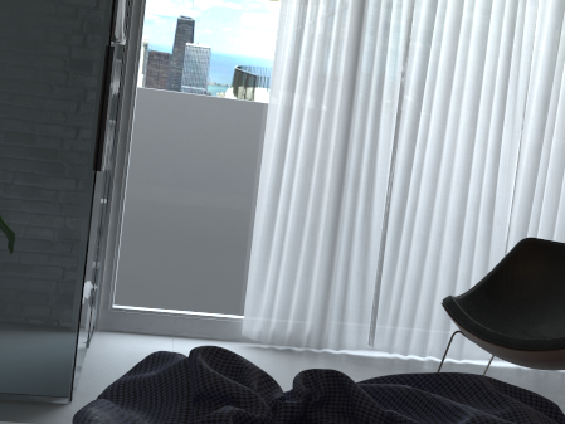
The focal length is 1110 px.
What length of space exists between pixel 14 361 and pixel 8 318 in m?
0.15

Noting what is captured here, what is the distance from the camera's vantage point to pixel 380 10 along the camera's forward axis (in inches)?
203

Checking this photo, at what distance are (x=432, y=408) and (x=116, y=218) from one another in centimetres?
325

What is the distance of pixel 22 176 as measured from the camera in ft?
12.9

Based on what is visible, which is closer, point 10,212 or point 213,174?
point 10,212

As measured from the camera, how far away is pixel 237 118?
5240mm

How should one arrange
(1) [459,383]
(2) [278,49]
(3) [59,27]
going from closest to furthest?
1. (1) [459,383]
2. (3) [59,27]
3. (2) [278,49]

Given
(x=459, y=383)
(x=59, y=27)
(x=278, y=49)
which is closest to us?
(x=459, y=383)

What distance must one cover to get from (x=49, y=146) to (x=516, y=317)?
6.71 ft

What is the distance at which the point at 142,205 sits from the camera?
5.25 m

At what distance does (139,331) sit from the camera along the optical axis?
207 inches

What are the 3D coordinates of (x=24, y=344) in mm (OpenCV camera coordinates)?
(-893, 460, 4005)

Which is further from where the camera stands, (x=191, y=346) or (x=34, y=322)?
(x=191, y=346)

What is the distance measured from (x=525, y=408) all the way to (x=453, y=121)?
317 centimetres

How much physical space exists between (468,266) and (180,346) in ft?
4.61

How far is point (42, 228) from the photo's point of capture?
13.0ft

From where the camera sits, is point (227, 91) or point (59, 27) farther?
point (227, 91)

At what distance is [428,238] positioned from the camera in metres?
5.24

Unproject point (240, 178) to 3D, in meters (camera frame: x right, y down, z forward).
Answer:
(-0.19, -0.16, 5.27)

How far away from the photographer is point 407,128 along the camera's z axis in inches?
206

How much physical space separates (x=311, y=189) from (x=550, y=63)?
4.22 feet

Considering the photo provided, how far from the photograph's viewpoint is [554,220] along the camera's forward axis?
5.28 meters

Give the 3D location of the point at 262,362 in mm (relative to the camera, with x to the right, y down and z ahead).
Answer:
(-84, 662, 4932)
